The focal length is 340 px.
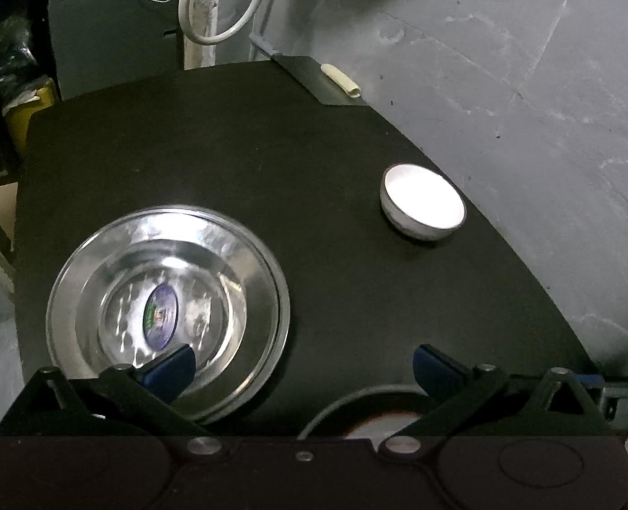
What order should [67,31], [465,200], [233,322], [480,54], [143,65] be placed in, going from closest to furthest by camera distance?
[233,322], [480,54], [465,200], [67,31], [143,65]

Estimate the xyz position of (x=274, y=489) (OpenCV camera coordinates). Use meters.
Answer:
(-0.006, 0.039, 0.046)

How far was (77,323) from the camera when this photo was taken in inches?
7.34

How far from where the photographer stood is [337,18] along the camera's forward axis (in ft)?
1.486

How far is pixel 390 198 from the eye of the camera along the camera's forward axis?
0.965 ft

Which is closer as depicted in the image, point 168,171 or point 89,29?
point 168,171

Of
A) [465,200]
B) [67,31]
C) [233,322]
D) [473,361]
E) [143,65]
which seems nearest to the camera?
[233,322]

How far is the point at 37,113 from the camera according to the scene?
34.3 centimetres

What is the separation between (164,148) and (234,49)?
0.527 metres

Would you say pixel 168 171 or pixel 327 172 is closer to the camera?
pixel 168 171

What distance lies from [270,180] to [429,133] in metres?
0.228

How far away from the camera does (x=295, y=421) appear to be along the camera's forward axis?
0.203m

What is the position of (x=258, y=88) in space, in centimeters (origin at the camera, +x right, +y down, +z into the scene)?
(-8.0, -24.8, 45.2)

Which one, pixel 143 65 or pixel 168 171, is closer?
pixel 168 171

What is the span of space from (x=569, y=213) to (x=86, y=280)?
0.445m

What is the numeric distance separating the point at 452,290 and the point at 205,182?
0.846ft

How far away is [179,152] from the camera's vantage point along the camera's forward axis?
1.100 ft

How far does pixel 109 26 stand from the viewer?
72.0 cm

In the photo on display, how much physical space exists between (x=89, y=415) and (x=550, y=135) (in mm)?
399

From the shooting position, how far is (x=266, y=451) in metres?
0.056

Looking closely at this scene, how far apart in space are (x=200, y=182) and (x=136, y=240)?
104 mm

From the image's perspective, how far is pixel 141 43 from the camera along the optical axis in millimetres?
837

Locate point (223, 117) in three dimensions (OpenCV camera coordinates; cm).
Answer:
(-11.2, -17.3, 38.9)
